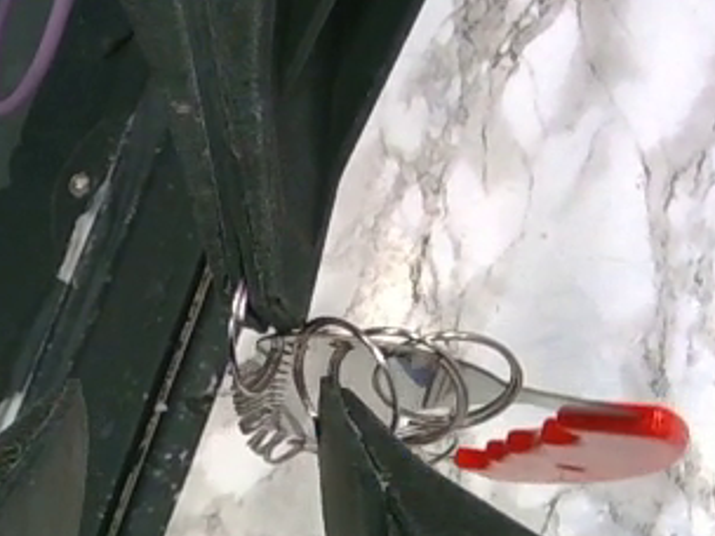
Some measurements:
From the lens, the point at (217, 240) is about 14.4 cm away.
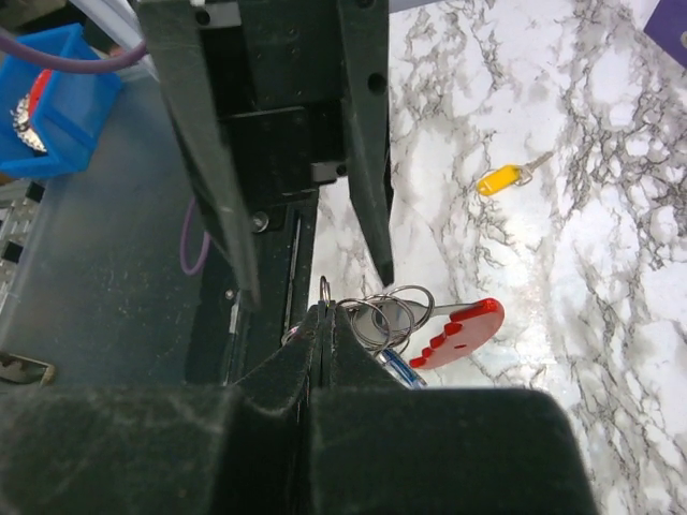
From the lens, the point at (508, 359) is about 40.0 cm away.
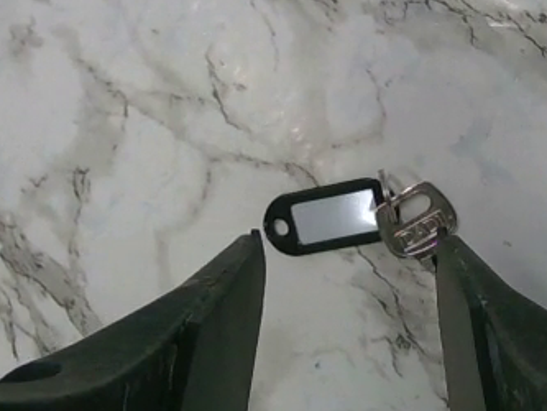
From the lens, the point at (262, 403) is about 24.3 cm away.
